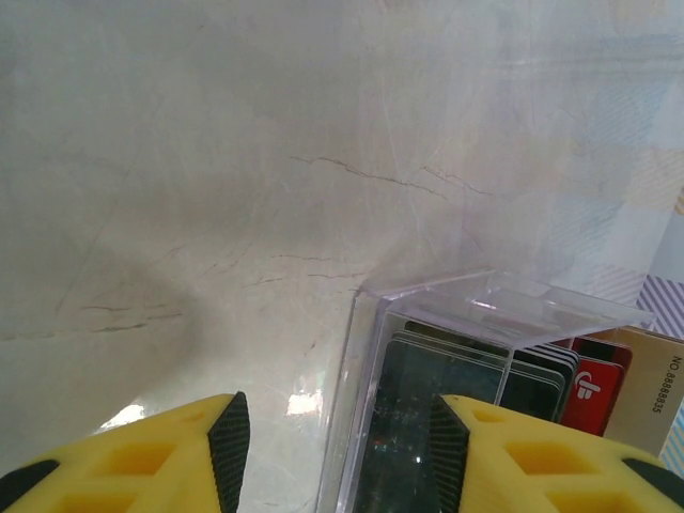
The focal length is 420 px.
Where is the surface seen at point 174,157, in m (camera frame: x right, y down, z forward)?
(-0.032, -0.020, 0.084)

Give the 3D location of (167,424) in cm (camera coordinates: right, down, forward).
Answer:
(-3.0, 3.0, 7.4)

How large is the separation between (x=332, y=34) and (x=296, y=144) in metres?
0.028

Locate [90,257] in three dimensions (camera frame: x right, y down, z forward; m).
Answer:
(-0.046, 0.000, 0.078)

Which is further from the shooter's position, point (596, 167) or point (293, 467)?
point (596, 167)

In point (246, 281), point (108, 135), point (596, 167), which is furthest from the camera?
point (596, 167)

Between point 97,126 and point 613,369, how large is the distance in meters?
0.171

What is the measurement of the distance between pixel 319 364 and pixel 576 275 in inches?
9.78

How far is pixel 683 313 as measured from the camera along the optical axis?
0.544 meters

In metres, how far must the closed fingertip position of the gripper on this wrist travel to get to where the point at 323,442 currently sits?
0.062

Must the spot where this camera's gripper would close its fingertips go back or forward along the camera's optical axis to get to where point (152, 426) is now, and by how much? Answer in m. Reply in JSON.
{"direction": "back", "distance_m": 0.020}

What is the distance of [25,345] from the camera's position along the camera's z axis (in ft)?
0.247

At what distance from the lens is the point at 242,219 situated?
0.099m

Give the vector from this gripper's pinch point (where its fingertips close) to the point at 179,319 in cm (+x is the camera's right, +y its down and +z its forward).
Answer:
(-3.6, -2.1, 0.2)

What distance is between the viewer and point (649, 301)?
568 mm

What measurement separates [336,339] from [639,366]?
13.1 cm

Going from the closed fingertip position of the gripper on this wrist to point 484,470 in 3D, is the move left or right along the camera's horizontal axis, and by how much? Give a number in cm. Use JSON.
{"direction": "right", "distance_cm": 2.1}

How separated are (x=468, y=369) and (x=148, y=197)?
0.110m

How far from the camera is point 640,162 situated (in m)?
0.339

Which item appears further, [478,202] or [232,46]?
[478,202]

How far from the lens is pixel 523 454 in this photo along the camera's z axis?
69 mm

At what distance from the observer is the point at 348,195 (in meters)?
0.121

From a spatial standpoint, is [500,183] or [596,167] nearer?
[500,183]

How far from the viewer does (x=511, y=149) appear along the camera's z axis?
0.180 m

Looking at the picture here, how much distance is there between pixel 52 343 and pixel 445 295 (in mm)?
134

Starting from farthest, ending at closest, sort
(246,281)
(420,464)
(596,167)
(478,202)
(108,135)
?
(596,167)
(478,202)
(420,464)
(246,281)
(108,135)

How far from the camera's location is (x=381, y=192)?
130 mm
